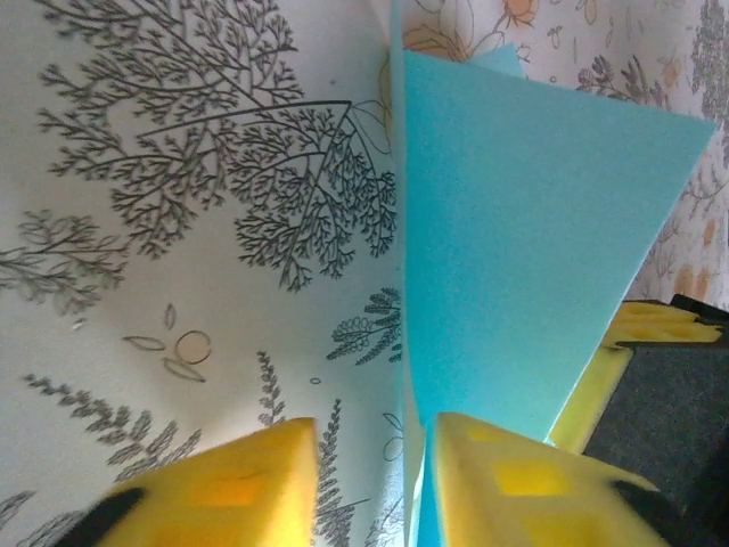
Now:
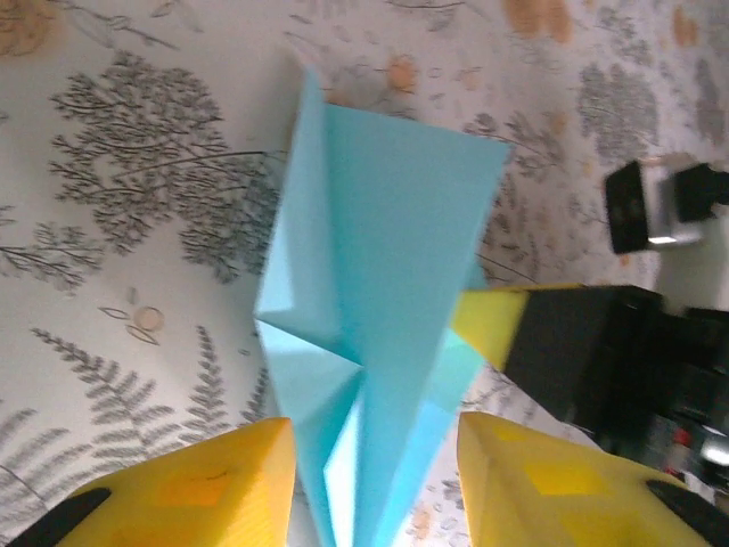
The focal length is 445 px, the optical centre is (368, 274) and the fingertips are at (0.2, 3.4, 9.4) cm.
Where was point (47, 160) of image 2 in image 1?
[36, 107]
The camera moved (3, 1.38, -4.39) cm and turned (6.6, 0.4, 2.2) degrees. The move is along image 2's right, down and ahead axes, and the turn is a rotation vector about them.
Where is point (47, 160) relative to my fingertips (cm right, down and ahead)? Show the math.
In image 1: (36, 107)
Lens distortion: small
With the camera's turn undone = (36, 107) rotated by (-6.6, -0.4, -2.2) degrees = (37, 175)
Shift in y = 175 − 160 = 15 px
Pixels from centre = 175 − 274 = -99 px
Depth = (focal length × move down − pixels from centre × move ahead) ÷ shift = (445 × 1.38 − (-99) × (-4.39)) ÷ 15 = (614.1 − 434.61) ÷ 15 = 179.49 ÷ 15 = 12.0 cm
Right of the camera = (x − centre x) × depth ÷ focal length = (47 − 368) × 12.0 ÷ 445 = -8.7 cm
Down from the camera = (y − centre y) × depth ÷ focal length = (160 − 274) × 12.0 ÷ 445 = -3.1 cm
From the fingertips = (right, down, depth) − fingertips = (-8.7, -3.1, 12.0) − (0.2, 3.4, 9.4) = (-8.9, -6.5, 2.6) cm
Between the fingers? no
